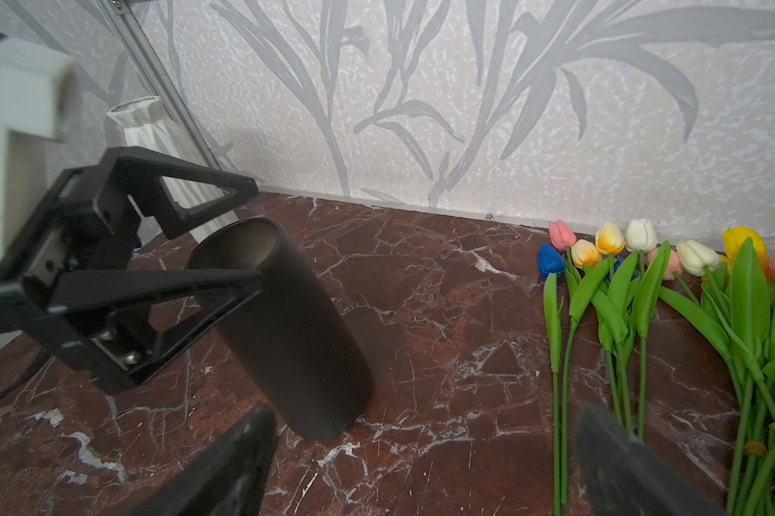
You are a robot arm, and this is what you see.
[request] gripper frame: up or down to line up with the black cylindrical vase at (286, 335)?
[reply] down
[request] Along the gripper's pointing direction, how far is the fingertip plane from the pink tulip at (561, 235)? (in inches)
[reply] 13.5
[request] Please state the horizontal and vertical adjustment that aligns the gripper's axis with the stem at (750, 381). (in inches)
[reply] 12.2 right and 6.1 down
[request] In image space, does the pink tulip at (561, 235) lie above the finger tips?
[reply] yes
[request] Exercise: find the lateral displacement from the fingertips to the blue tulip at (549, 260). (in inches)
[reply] 6.9 right
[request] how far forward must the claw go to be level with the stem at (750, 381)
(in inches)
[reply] 5.5
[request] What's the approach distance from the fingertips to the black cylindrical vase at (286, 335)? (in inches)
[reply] 4.7
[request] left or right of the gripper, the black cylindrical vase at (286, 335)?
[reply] left
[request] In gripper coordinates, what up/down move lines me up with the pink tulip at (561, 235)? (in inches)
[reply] 4.3 down
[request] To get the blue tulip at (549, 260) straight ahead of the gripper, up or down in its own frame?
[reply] down
